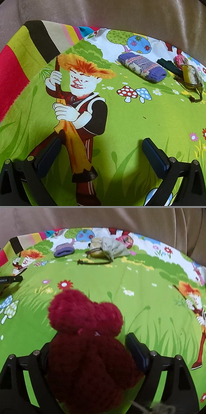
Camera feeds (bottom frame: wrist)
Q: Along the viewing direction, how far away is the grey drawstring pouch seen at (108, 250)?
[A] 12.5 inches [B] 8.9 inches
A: [B] 8.9 inches
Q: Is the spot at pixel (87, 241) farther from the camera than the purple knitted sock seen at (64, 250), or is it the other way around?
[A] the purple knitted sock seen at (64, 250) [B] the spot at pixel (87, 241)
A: [B] the spot at pixel (87, 241)
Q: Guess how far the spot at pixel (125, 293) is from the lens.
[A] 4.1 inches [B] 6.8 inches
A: [B] 6.8 inches
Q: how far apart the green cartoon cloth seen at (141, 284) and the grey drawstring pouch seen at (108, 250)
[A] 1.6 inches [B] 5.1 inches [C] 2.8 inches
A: [B] 5.1 inches
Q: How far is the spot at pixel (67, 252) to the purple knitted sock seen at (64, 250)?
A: 0.7 inches
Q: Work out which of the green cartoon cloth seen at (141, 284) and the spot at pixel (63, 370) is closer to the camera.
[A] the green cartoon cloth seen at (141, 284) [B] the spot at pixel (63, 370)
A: [B] the spot at pixel (63, 370)
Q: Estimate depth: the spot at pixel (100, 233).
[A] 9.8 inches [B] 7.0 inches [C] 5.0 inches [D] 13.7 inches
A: [D] 13.7 inches
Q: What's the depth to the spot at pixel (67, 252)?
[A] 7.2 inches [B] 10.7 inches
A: [B] 10.7 inches
